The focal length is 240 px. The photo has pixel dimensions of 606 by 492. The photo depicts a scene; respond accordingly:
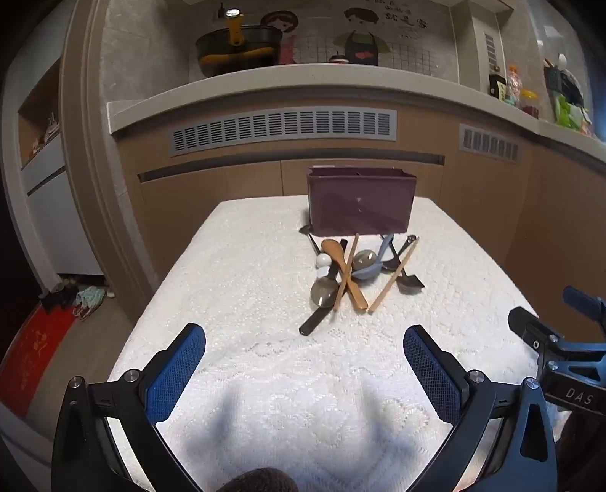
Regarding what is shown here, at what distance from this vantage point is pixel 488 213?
59.2cm

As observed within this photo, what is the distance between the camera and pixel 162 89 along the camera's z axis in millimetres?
670

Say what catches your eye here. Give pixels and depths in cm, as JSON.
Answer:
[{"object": "loose chopstick", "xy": [393, 278], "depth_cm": 29.0}, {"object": "purple holder", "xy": [362, 202], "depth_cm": 36.8}, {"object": "counter", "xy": [234, 303], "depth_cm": 26.8}, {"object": "utensils", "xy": [359, 274], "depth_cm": 27.2}]

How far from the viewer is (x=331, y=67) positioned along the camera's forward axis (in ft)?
1.35

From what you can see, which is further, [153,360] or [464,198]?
[464,198]

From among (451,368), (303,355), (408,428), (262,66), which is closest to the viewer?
(451,368)

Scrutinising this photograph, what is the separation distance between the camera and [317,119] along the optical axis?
0.50 metres

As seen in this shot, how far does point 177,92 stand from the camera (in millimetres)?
428

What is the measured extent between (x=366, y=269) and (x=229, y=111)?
0.49 m

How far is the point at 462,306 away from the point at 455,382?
0.23 meters

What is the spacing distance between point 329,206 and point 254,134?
30.3 centimetres

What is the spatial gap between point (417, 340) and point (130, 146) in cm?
78.3

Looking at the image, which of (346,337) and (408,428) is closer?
(408,428)

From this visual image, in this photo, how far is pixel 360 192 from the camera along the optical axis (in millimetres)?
359

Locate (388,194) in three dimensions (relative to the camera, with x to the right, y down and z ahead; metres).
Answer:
(0.139, -0.086, 0.362)

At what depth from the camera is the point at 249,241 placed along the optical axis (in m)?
0.40

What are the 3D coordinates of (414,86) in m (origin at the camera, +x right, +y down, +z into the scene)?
(0.262, -0.382, 0.417)

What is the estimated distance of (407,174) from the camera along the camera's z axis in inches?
15.13
